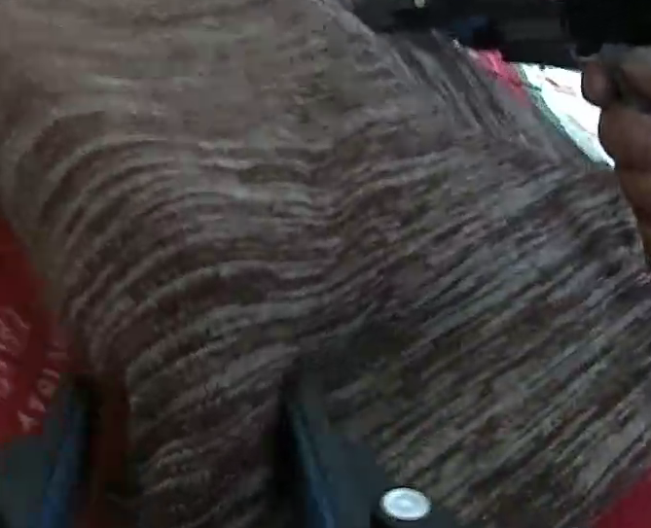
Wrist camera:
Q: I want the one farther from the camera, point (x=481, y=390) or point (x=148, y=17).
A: point (x=148, y=17)
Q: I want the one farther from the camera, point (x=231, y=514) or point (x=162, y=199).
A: point (x=162, y=199)
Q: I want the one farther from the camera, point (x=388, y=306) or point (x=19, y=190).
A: point (x=388, y=306)
